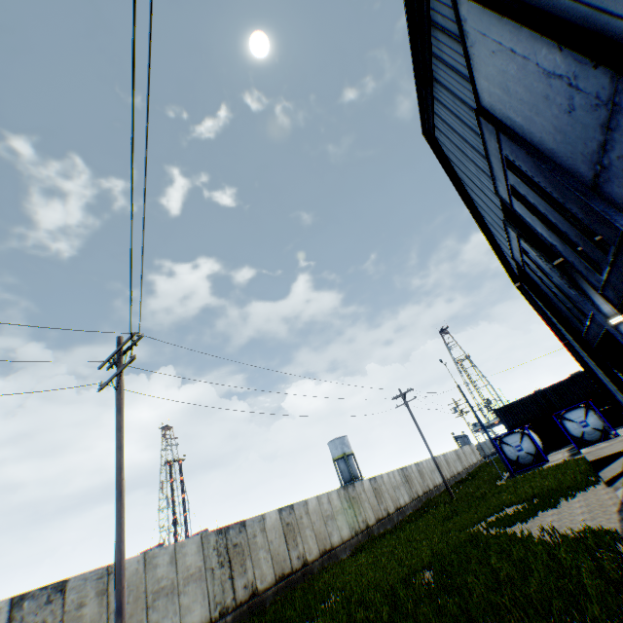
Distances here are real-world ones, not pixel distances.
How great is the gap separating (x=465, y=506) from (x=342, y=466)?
137 ft

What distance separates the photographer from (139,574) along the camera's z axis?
36.3 feet

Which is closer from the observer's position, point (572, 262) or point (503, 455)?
point (572, 262)

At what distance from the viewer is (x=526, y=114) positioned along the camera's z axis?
24.7ft

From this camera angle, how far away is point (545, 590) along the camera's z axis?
583 centimetres

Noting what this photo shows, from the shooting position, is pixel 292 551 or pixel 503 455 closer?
pixel 292 551

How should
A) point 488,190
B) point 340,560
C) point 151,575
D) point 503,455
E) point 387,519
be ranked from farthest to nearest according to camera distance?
1. point 503,455
2. point 387,519
3. point 340,560
4. point 488,190
5. point 151,575

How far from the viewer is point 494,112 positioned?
8883 mm

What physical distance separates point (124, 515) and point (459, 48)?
1508cm

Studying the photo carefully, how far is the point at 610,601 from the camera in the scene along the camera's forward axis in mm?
5258

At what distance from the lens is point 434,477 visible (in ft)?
118

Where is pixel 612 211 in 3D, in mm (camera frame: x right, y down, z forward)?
(6642, -2200, 6867)

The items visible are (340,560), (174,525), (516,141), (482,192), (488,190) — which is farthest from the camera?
(174,525)

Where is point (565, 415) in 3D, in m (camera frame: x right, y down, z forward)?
(20.96, 8.57, 25.75)

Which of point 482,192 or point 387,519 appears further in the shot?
point 387,519

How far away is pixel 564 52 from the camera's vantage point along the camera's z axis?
5285 millimetres

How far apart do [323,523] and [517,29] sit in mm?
22746

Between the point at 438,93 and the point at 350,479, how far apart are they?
190ft

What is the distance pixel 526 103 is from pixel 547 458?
102ft

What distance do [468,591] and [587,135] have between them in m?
10.5

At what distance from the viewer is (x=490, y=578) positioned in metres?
7.23

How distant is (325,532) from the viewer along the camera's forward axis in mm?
18734

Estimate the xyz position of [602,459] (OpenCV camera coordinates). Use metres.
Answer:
(14.21, 7.26, 15.23)
